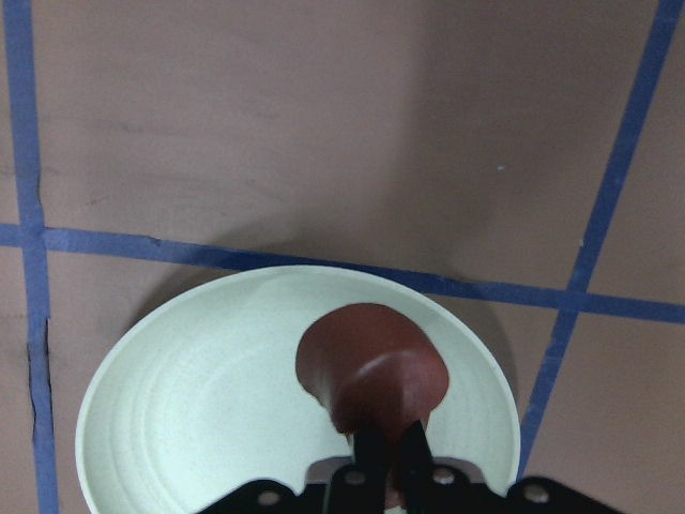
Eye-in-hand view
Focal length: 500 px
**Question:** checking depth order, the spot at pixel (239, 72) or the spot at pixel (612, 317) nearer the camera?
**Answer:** the spot at pixel (239, 72)

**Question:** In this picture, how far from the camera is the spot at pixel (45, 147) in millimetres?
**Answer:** 196 mm

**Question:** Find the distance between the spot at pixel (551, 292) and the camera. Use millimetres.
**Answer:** 229 mm

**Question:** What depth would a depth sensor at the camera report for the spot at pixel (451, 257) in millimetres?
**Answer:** 221 mm

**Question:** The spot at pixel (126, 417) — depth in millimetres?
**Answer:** 229 mm

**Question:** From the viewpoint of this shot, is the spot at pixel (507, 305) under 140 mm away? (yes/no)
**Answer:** no

